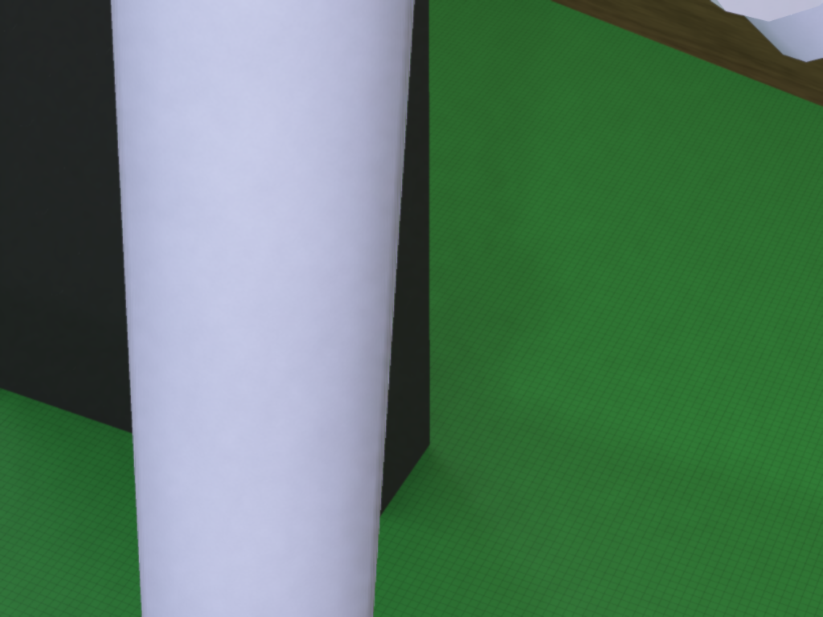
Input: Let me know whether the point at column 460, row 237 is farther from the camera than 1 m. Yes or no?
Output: yes
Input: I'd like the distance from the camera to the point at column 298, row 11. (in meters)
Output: ~0.32 m
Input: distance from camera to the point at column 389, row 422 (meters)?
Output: ~2.17 m
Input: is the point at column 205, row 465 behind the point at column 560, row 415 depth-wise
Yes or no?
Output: no
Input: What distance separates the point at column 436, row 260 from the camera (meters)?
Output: ~2.69 m
